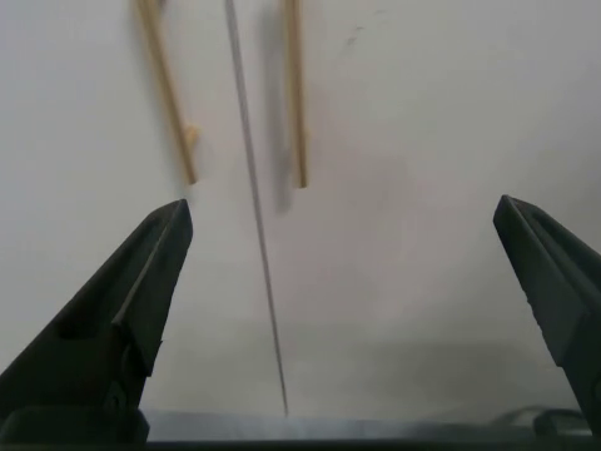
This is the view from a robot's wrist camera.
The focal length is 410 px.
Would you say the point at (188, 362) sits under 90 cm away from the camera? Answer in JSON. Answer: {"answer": true}
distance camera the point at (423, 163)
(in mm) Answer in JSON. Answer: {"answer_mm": 297}
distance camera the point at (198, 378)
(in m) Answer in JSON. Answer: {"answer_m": 0.537}
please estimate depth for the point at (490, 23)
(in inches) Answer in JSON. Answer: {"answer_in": 9.0}
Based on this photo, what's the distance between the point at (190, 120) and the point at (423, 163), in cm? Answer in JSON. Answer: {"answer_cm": 16.9}
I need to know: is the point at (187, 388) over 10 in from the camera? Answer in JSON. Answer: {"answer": true}
